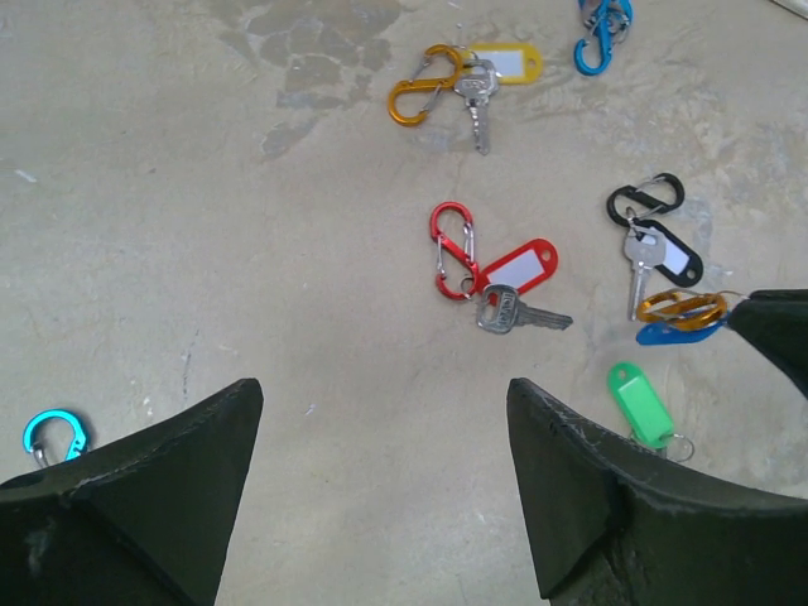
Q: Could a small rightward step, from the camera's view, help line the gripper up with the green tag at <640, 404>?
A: yes
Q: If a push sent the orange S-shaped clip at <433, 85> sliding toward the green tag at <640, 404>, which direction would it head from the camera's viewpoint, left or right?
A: right
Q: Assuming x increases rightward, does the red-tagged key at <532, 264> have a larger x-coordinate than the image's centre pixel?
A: yes
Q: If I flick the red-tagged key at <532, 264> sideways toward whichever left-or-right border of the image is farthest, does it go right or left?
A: left
